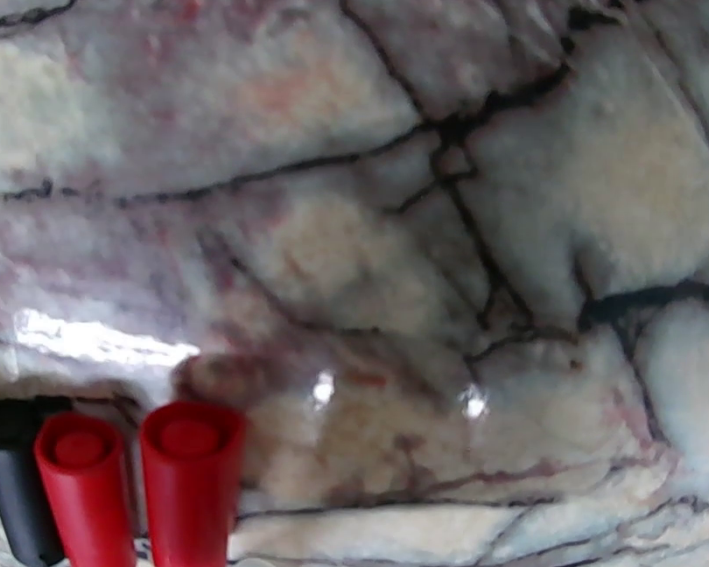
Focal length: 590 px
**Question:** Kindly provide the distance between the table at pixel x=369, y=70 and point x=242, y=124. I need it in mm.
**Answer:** 19

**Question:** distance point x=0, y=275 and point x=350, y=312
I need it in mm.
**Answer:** 61

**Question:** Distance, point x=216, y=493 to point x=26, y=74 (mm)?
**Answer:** 74

